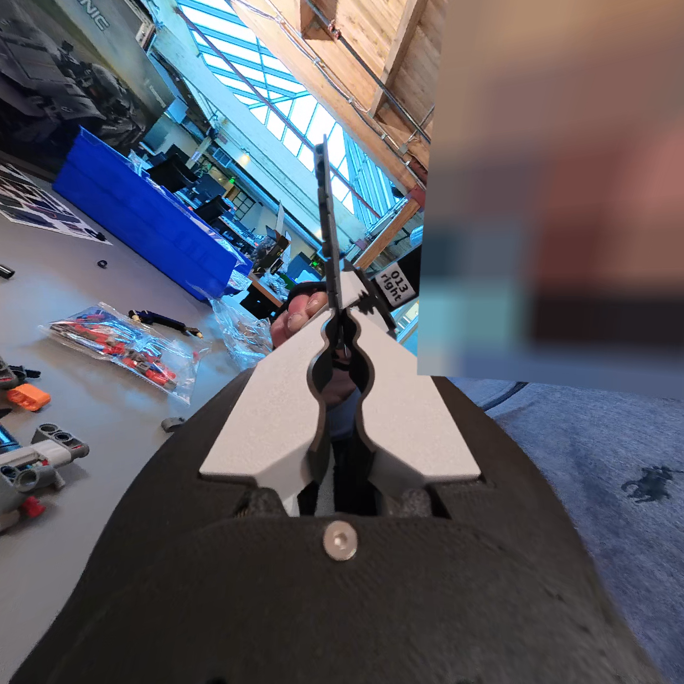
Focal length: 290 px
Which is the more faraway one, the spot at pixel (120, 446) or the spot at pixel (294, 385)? spot at pixel (120, 446)
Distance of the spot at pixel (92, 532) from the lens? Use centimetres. 12.8
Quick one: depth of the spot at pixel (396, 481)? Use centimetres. 6.7
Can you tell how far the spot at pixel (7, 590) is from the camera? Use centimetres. 9.8
